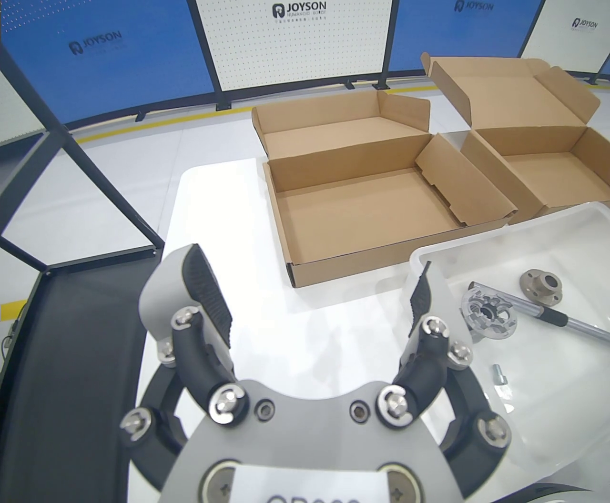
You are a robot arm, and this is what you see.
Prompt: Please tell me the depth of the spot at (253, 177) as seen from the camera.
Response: Looks like 18.2 inches.

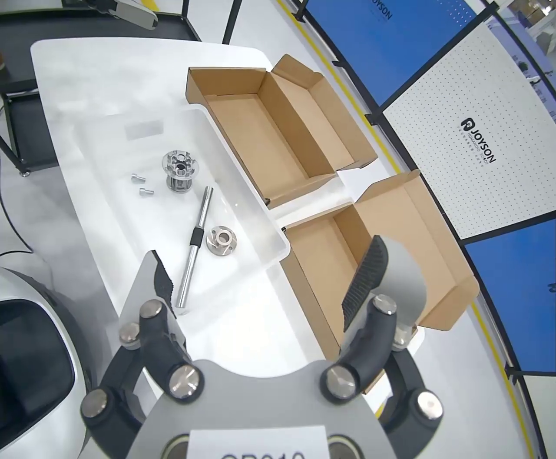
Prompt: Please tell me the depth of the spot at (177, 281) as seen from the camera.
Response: Looks like 12.9 inches.

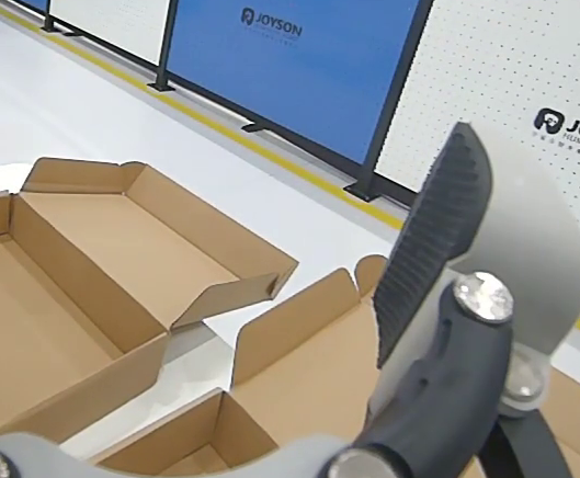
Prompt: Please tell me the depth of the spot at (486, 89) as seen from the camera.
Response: Looks like 70.7 inches.

